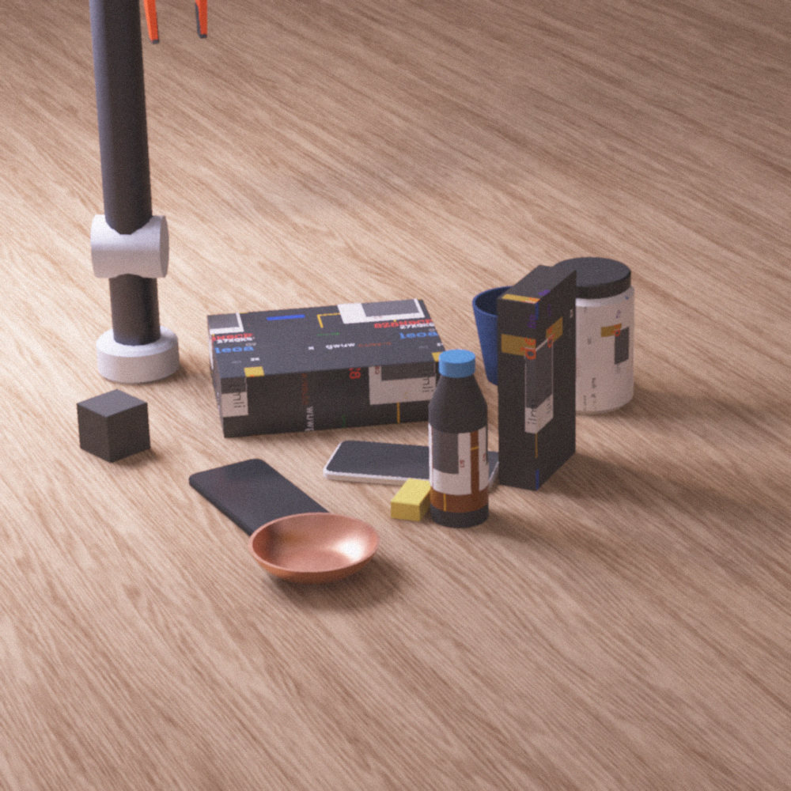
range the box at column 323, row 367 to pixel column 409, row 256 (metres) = 0.5
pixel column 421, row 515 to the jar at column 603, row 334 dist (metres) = 0.3
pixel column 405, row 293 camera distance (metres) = 2.6
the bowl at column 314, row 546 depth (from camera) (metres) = 2.0
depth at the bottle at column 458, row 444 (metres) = 2.0
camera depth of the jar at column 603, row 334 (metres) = 2.2
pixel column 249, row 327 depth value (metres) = 2.3
